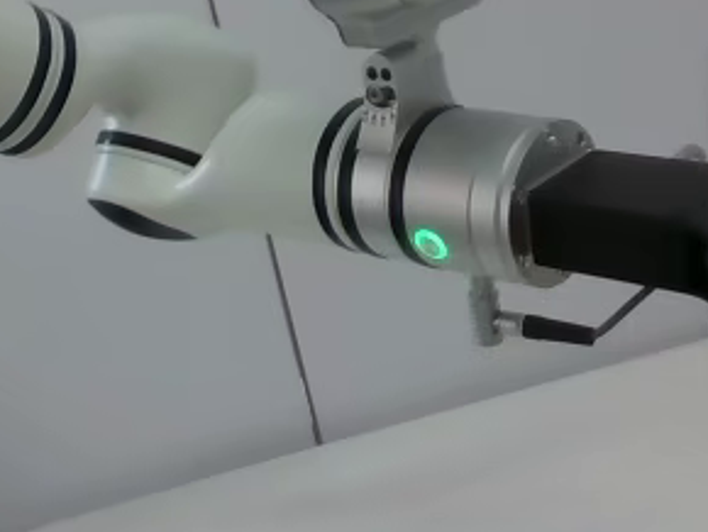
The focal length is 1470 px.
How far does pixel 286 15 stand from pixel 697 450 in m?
0.34

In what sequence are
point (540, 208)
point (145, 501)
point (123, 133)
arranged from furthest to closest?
point (145, 501) > point (123, 133) > point (540, 208)

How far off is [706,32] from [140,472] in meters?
0.44

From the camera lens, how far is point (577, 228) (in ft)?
1.65

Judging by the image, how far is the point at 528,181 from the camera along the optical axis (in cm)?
51.5

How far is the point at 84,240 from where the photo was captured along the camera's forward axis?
2.879ft

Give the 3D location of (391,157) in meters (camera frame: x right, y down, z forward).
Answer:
(0.014, -0.039, 0.538)

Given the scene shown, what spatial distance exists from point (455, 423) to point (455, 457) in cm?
6.3

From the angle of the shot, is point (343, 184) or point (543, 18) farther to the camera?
point (543, 18)

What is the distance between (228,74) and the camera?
0.60 meters

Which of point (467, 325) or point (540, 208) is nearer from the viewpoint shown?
point (540, 208)

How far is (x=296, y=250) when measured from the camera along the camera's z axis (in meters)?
0.90

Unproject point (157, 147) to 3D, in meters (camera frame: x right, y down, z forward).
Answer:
(-0.080, -0.048, 0.597)

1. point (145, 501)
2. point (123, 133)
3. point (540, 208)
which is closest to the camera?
point (540, 208)

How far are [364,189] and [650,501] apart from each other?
242 mm

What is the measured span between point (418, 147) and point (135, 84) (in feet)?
0.41

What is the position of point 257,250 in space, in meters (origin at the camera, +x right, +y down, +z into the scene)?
(-0.058, -0.009, 0.897)

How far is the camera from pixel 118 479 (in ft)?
2.94

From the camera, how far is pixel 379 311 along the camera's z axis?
36.03 inches

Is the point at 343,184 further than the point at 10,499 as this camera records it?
No

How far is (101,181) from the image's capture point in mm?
605

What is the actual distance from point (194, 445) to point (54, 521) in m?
0.10

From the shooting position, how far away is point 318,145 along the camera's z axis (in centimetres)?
55.9
